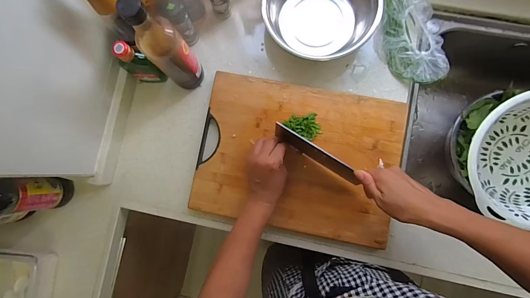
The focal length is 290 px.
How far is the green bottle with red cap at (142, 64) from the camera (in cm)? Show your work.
Opposite edges: (113, 42), (161, 82)
Physical size ≈ 11.7 cm
Size in the image = √((161 − 113)² + (82 − 42)²) = 62 px
Distance from the camera = focal length × physical size ÷ size in the image = 290 × 11.7 ÷ 62 = 54.7 cm
